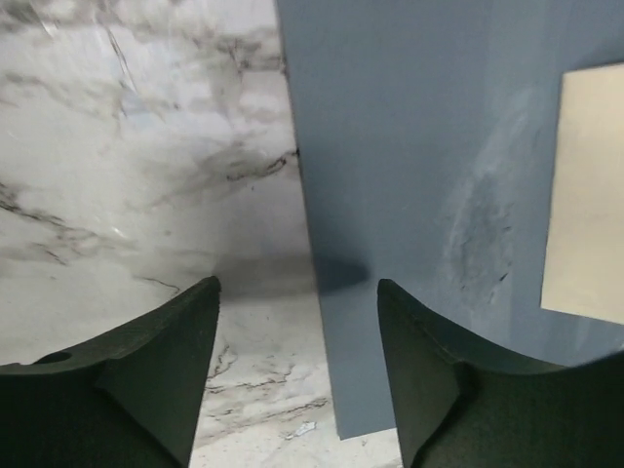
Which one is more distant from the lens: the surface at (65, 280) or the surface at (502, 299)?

the surface at (502, 299)

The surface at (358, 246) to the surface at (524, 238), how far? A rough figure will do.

7 cm

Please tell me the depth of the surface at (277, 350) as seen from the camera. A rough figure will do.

17 cm

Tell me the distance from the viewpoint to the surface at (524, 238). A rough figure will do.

16 cm

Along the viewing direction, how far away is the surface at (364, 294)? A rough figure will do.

16 cm

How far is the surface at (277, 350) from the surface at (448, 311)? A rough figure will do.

8 cm

